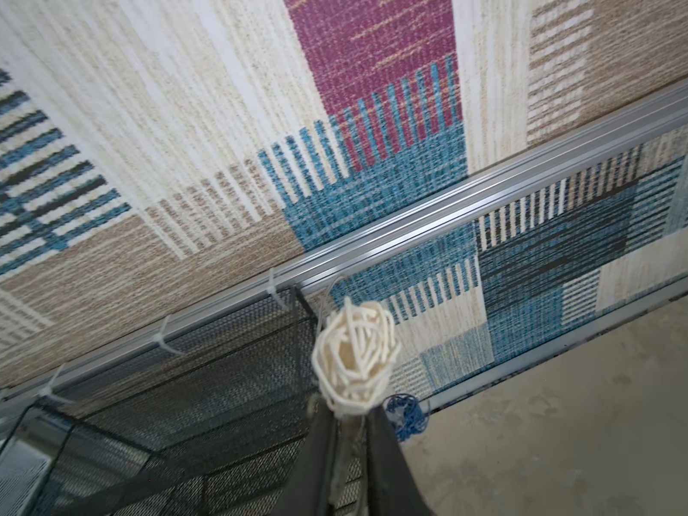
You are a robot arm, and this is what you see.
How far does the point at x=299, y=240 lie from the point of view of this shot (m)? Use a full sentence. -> The point at x=299, y=240 has a depth from the camera of 0.335 meters.
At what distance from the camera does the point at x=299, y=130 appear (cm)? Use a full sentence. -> Looking through the camera, the point at x=299, y=130 is about 26.7 centimeters away.
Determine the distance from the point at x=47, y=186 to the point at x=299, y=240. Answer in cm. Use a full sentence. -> From the point at x=47, y=186 to the point at x=299, y=240 it is 21.9 centimeters.
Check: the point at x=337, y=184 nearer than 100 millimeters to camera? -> No.
